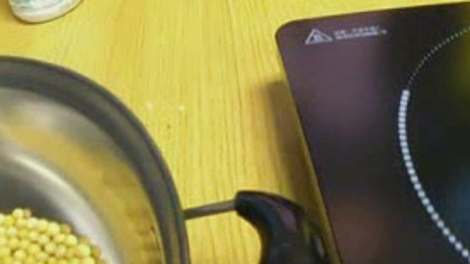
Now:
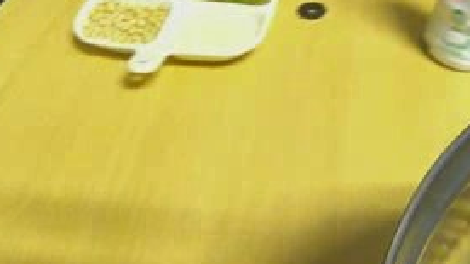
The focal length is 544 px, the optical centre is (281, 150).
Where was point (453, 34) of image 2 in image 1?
out of view
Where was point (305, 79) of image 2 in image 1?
out of view
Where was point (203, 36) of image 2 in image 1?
out of view
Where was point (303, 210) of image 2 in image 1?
out of view
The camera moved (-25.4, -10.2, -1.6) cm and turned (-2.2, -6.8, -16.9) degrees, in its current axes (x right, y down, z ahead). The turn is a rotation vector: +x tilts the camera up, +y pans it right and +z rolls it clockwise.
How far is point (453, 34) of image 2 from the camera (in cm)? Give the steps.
Same point in image 1: out of view, so can't triangulate
Depth ≈ 41.5 cm
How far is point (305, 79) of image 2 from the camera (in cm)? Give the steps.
Same point in image 1: out of view, so can't triangulate
Depth ≈ 41.5 cm
